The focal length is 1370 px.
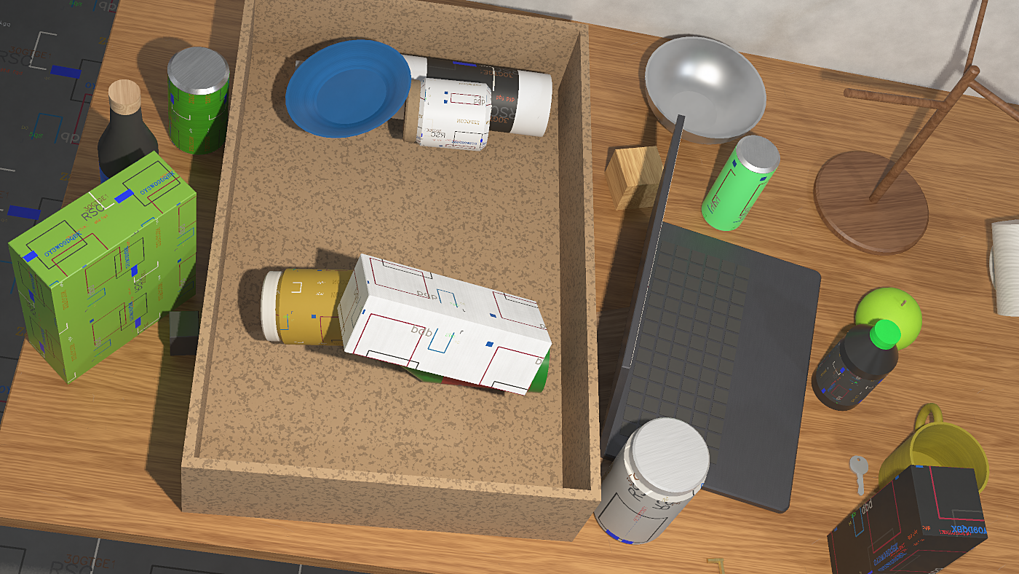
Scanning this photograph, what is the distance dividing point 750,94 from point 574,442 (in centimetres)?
56.9

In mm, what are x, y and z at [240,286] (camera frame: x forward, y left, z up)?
(1500, 294, 0)

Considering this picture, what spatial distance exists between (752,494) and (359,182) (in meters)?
0.569

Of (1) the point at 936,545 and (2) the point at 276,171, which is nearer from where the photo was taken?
(1) the point at 936,545

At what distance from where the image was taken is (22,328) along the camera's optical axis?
2324 mm

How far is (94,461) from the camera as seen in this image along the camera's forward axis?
137.5cm

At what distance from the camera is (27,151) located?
8.182 ft

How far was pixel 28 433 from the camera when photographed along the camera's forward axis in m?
1.375

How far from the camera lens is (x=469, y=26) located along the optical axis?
162.1 cm

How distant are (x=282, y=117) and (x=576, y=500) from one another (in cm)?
60.1

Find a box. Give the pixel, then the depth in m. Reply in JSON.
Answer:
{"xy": [442, 325], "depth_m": 1.314}

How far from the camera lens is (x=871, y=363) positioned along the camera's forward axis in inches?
58.71

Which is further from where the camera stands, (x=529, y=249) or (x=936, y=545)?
(x=529, y=249)

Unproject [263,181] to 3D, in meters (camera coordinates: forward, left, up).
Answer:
(1.573, 0.282, 0.121)

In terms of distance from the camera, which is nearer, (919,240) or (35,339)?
(35,339)

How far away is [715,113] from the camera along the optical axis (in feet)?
5.759

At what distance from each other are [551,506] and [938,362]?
57.0 cm

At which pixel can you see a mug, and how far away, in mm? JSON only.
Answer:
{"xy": [1005, 266], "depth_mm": 1562}

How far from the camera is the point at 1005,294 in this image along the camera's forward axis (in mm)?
1567
